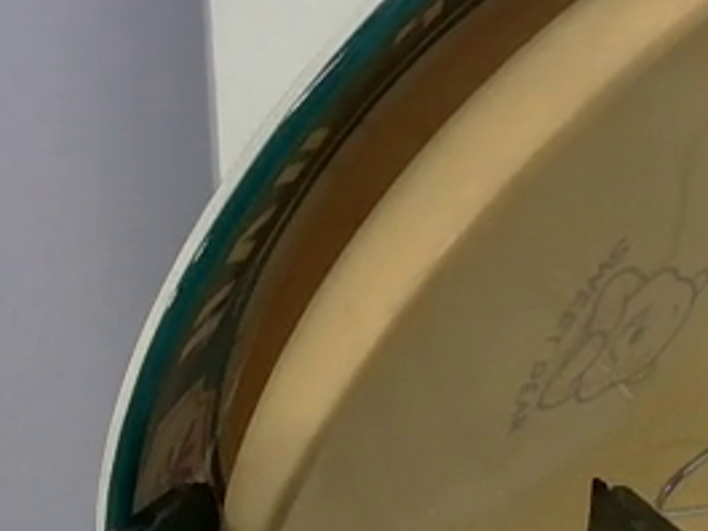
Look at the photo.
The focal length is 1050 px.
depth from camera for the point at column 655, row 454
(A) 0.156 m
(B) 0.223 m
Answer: (B)
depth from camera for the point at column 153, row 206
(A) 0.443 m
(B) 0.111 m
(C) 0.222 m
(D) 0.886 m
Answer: (A)
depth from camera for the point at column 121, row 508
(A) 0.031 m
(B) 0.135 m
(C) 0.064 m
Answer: (B)
